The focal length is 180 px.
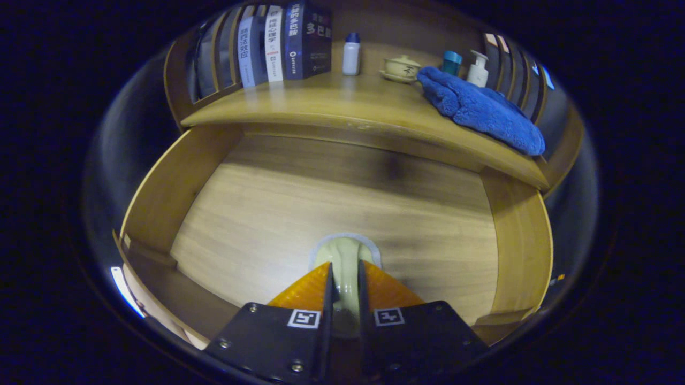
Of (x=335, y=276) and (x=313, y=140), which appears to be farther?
(x=313, y=140)

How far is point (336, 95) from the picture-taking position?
17.3cm

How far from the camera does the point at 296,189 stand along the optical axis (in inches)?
9.39

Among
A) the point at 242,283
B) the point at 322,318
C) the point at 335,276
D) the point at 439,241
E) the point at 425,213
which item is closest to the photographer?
the point at 322,318

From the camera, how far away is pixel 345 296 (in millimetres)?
114

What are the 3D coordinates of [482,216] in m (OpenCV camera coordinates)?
(0.215, 0.030, 0.212)

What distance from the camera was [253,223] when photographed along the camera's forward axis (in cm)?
20.5

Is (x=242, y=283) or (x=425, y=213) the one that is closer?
(x=242, y=283)

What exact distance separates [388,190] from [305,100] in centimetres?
17.3

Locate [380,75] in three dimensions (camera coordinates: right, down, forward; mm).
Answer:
(81, -343, 309)

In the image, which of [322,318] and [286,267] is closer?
[322,318]

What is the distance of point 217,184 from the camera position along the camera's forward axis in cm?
24.1

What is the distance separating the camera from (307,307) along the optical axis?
0.250ft

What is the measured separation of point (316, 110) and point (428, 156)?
0.695 ft

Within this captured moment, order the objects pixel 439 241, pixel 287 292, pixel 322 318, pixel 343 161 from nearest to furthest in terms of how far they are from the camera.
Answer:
pixel 322 318 < pixel 287 292 < pixel 439 241 < pixel 343 161

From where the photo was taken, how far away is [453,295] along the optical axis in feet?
0.493

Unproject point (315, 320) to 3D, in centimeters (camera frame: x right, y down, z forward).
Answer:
(-1.4, 6.3, 6.1)

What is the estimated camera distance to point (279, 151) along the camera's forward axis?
0.284 meters

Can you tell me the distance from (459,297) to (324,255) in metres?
0.179

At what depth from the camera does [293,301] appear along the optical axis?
81mm

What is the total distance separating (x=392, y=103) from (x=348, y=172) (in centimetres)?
13.1

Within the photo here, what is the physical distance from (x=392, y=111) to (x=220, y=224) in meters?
0.271

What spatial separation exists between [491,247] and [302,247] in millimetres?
261
